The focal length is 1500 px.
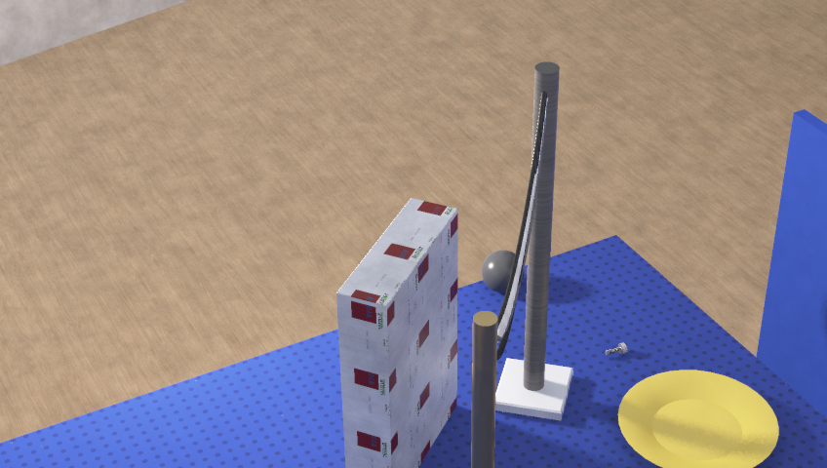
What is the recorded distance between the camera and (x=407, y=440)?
1.657 metres

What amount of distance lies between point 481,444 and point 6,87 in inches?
126.16

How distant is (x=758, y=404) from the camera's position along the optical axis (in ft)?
5.834

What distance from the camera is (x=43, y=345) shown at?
3363 millimetres

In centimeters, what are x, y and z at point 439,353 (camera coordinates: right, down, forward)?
(2.9, 13.5, 169.5)

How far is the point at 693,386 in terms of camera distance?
1.811 m

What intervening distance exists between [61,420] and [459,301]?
1.462 meters

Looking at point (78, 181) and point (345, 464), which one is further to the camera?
point (78, 181)

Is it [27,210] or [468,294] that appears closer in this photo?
[468,294]

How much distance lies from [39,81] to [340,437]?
2.872m

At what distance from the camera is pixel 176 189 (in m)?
3.882

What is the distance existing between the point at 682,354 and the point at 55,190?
2.388 metres

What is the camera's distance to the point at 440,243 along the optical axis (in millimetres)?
1612

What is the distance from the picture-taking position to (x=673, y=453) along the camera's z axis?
1.725m

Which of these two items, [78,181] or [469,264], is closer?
[469,264]

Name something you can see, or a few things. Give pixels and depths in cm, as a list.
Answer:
- box [400, 339]: 156.1 cm

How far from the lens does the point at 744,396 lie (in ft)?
5.878

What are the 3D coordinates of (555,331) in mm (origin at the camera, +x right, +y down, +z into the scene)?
(182, 125, 1918)
